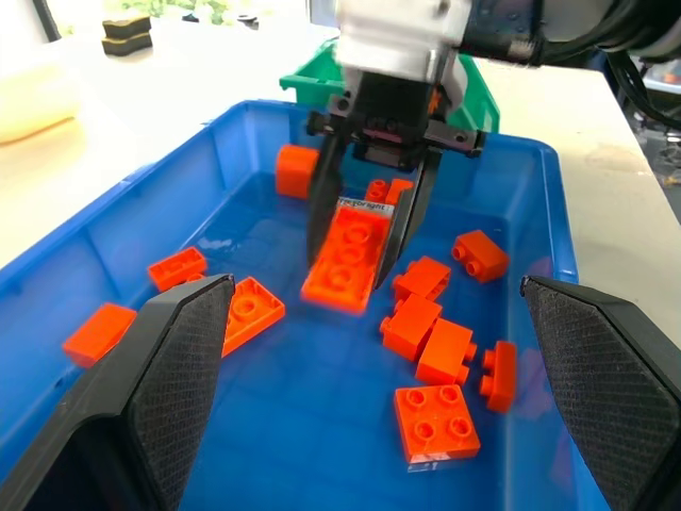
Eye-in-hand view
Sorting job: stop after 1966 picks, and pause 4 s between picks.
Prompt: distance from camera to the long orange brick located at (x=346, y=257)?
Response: Roughly 0.211 m.

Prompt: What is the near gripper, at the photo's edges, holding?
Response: Its jaws are open and hold nothing; a second gripper farther away holds an orange brick.

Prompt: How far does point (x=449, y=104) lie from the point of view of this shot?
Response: Roughly 0.199 m.

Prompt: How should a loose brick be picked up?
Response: Grip it by two opposite flat sides.

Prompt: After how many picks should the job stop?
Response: The job should stop after 1966 picks.

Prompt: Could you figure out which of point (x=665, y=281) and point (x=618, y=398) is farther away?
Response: Point (x=665, y=281).

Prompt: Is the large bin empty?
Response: No, there are loose bricks in it.

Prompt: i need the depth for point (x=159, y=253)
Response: Roughly 0.255 m.

